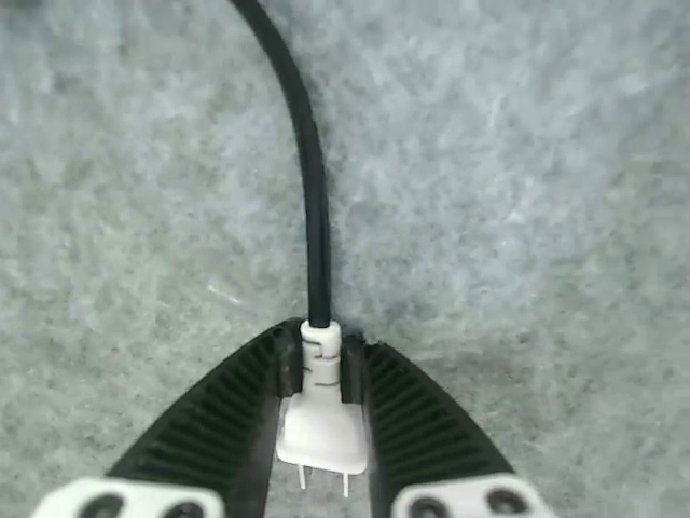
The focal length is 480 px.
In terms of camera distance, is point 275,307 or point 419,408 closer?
point 419,408

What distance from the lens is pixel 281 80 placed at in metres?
0.089

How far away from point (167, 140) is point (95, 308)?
4.8 cm

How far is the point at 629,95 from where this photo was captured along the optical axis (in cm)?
9.1

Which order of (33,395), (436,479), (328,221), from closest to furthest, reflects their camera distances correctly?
(436,479) < (328,221) < (33,395)

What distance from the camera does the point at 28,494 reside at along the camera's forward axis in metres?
0.153

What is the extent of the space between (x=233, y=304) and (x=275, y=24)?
62 mm

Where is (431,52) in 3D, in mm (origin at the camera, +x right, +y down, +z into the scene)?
(14, -38, 89)

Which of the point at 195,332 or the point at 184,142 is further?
the point at 195,332

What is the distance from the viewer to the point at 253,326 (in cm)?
11.9

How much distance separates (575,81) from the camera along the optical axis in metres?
0.090

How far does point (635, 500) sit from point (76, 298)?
16.2 cm

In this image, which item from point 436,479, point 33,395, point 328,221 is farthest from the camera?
point 33,395

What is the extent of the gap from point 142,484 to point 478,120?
85 millimetres

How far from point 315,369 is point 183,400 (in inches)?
1.26

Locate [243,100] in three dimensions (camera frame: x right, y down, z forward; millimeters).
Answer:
(-22, -31, 95)

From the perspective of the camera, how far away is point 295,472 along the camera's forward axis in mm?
143

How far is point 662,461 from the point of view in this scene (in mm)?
133

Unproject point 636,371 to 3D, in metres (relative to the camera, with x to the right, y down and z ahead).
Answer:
(0.069, 0.028, 0.120)

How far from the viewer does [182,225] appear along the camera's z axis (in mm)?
107

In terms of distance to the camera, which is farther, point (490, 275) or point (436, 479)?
point (490, 275)

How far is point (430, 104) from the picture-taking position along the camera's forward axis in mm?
93

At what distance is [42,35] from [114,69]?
0.56 inches
